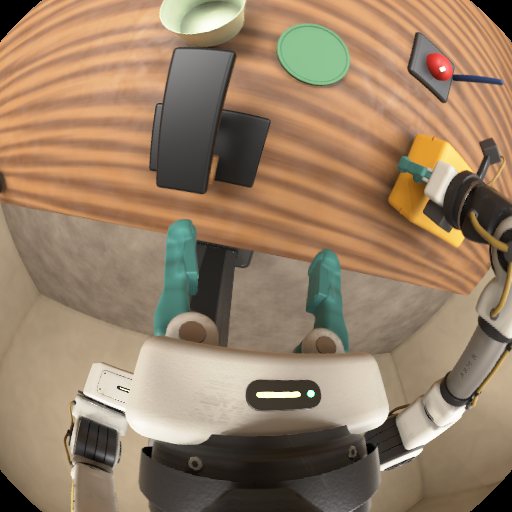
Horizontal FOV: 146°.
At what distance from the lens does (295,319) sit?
6.324ft

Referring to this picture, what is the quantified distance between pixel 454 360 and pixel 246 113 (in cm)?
349.5

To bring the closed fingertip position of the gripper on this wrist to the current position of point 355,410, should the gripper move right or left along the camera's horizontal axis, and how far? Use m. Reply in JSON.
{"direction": "right", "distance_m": 0.026}

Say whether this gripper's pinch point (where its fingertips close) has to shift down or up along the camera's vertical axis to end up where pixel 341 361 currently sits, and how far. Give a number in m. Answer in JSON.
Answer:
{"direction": "down", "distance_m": 0.036}

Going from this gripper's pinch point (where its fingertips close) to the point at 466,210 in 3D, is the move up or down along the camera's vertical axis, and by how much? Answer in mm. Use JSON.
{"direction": "up", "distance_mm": 39}

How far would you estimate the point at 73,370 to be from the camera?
1.421m

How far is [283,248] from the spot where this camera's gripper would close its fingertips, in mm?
306

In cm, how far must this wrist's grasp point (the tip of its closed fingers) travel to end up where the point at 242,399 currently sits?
9.4

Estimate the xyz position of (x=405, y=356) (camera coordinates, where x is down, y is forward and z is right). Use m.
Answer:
(1.723, 2.475, 2.564)

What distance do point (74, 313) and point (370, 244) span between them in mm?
3374

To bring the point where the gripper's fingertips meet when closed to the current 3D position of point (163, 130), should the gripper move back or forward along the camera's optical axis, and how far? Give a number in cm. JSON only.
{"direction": "forward", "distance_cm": 5.7}

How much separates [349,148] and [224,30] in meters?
0.275

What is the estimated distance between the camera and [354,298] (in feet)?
5.760

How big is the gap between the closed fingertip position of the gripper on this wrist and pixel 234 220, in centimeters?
26.9

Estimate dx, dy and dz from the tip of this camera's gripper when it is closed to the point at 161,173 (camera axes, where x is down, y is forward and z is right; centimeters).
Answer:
(-9.7, 9.2, -11.7)

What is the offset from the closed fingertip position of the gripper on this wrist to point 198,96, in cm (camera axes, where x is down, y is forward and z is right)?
(-16.1, 3.5, -6.0)

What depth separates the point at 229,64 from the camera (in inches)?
5.34

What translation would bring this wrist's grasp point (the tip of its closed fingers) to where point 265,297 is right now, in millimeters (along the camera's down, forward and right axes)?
(362, 1582, 81)

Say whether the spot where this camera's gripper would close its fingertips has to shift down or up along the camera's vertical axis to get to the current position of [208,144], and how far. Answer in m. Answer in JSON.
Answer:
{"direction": "up", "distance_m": 0.118}

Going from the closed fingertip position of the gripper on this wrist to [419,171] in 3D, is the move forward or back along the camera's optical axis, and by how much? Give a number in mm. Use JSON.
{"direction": "forward", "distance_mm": 45}
